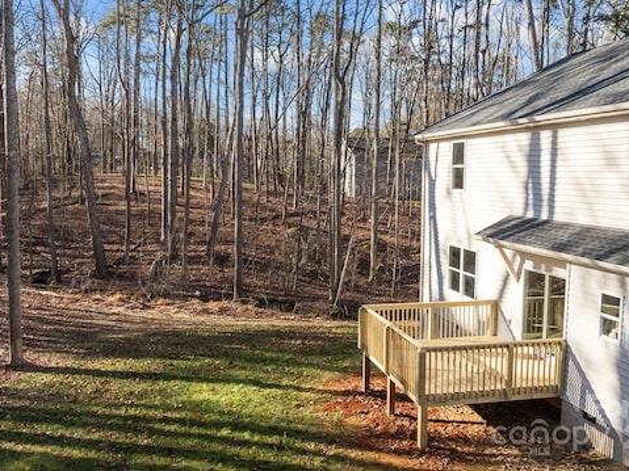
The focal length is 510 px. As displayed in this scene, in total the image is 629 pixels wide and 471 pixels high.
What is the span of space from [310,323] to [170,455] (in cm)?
880

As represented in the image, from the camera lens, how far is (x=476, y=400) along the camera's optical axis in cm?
776

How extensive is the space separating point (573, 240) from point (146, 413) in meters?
7.43

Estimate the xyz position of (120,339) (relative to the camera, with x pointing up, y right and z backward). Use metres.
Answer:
(-2.58, -4.84, -12.65)

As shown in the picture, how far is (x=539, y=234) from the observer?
8.79 metres

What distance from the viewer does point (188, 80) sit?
68.1 feet

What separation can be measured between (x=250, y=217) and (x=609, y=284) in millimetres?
22252

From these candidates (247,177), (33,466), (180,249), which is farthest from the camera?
(247,177)

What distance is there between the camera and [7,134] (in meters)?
9.92

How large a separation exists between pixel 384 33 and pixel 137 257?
55.7 feet

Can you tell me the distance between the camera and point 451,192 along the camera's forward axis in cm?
1218

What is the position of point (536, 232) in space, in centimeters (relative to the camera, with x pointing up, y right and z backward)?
(4, 381, -889)

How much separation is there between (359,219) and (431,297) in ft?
61.4

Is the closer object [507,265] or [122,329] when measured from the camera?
[507,265]

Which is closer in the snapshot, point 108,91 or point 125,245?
point 125,245

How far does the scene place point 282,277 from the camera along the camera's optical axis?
69.9 ft

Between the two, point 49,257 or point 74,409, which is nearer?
point 74,409

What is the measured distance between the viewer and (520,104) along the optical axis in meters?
10.7

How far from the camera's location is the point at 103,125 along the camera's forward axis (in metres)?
35.9

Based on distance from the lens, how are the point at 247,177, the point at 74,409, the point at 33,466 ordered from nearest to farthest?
the point at 33,466
the point at 74,409
the point at 247,177

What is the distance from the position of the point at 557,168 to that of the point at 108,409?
8773 millimetres

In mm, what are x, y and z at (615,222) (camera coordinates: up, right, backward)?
(198, 4535, -7837)

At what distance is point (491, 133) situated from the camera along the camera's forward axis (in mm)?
10654
